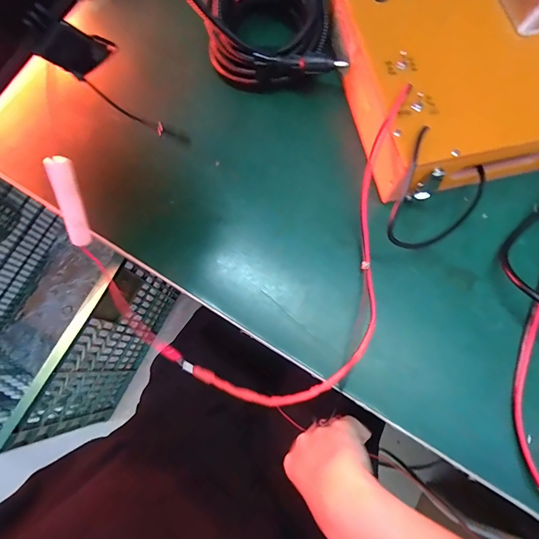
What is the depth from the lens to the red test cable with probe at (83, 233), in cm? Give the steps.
Edges: (43, 162), (376, 162)
Physical size parallel to the image plane ≈ 24.1 cm
Apparent size = 376 - 43 = 333 px
Focal length ≈ 340 px
Depth = focal length × physical size / apparent size = 340 × 24.1 / 333 = 24.6 cm
